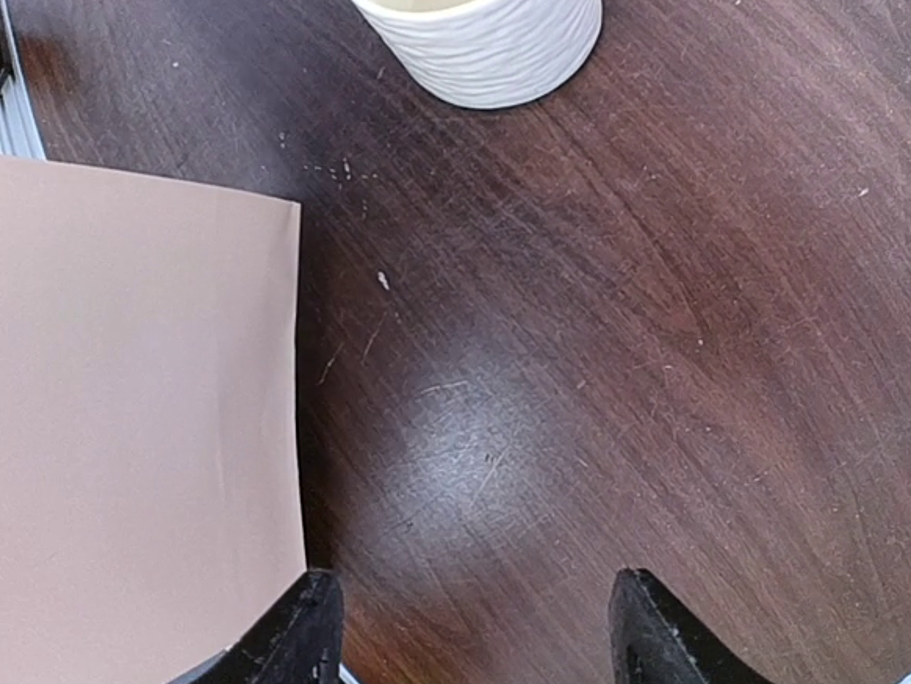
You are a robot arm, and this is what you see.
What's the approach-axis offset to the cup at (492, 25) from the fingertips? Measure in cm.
12.7 centimeters
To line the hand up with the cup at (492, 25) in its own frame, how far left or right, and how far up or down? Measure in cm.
right 0.7 centimeters, up 11.3 centimeters
